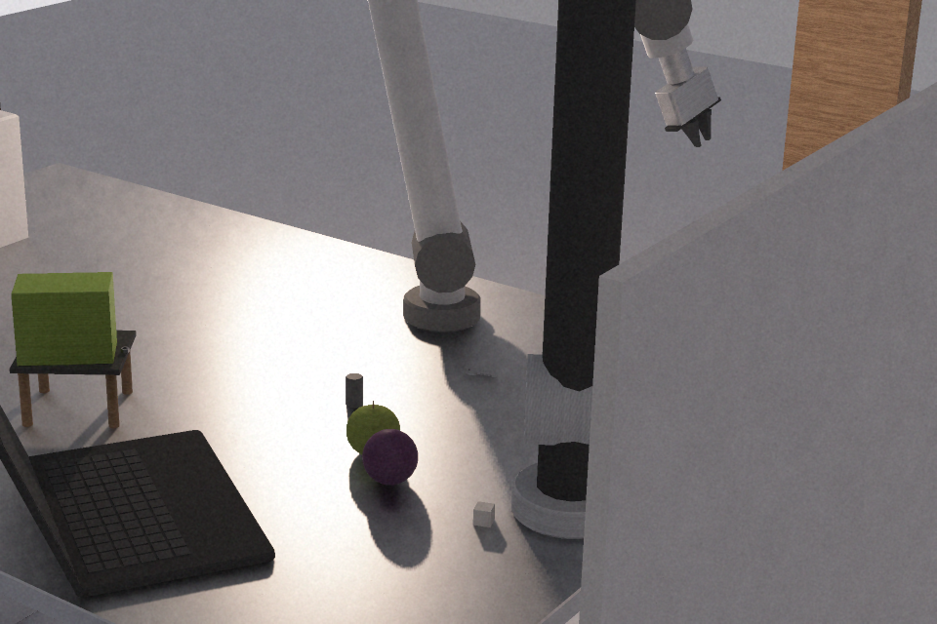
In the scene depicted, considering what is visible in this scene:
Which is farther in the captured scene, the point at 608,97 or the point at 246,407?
the point at 246,407

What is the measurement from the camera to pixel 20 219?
2750 mm

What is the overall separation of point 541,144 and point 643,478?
4351 mm

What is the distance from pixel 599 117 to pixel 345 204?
3.338 meters

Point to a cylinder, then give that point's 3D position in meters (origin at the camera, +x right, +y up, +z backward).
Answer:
(354, 390), at (-0.147, -0.102, -2.210)

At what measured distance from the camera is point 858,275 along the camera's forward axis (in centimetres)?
167.4

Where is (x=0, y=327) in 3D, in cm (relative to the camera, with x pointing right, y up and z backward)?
(-66.9, -2.2, -243.7)

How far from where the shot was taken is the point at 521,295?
2.594m

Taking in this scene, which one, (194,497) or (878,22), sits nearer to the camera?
(194,497)

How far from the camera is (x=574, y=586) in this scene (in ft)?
6.019

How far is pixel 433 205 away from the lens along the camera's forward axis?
240.3 centimetres

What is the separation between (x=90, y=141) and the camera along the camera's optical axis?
556.3 centimetres

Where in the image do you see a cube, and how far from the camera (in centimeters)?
(483, 514), 194.1 centimeters

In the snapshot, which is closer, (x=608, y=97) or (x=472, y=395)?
(x=608, y=97)

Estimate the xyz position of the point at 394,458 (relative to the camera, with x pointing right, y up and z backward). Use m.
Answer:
(-0.086, -0.172, -1.995)

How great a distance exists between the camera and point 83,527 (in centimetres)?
189.7

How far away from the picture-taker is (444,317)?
8.023 feet

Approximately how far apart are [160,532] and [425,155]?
28.52 inches

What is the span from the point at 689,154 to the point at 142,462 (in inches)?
149.13
